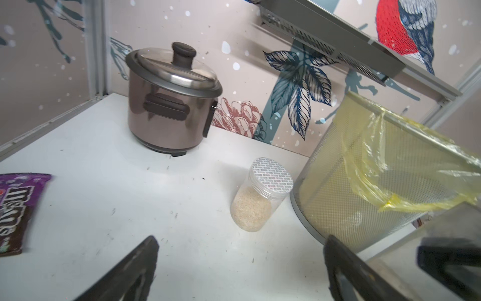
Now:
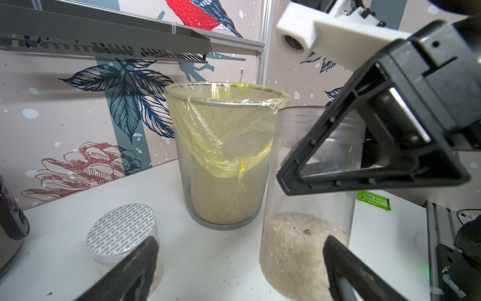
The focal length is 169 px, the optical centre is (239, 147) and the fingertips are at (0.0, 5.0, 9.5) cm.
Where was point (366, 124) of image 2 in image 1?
out of view
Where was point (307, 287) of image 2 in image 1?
out of view
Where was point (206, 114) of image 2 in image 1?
[390, 134]
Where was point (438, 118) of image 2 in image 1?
out of view
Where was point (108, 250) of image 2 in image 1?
[263, 181]
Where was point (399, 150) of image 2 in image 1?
out of view
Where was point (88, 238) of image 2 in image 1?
[253, 165]
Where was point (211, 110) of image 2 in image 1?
[399, 134]
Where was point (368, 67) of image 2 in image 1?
out of view
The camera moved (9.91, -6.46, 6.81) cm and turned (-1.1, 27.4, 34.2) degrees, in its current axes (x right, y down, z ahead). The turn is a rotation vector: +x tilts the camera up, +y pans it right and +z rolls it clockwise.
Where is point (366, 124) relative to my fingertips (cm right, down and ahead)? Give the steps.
In image 1: out of view, so can't triangulate
Depth ≈ 9.7 cm
Right of the camera = (x - centre x) × depth / focal length = (366 - 239) × 9.7 / 169 = 7.3 cm
Down from the camera = (y - centre y) × depth / focal length = (124 - 147) × 9.7 / 169 = -1.3 cm
From the fingertips = (right, down, depth) - fingertips = (7.3, -1.3, 9.7) - (0.0, 5.0, 9.5) = (7.3, -6.3, 0.2) cm
Would closing now pinch that exact spot? no
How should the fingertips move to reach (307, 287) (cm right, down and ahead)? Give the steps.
In image 1: out of view, so can't triangulate
Depth ≈ 11.6 cm
Right of the camera ≈ 4.7 cm
Down from the camera ≈ 9.0 cm
From the fingertips = (right, down, depth) - fingertips = (4.7, 9.0, 11.6) - (0.0, 5.0, 9.5) = (4.7, 4.0, 2.1) cm
Would closing now pinch that exact spot? no
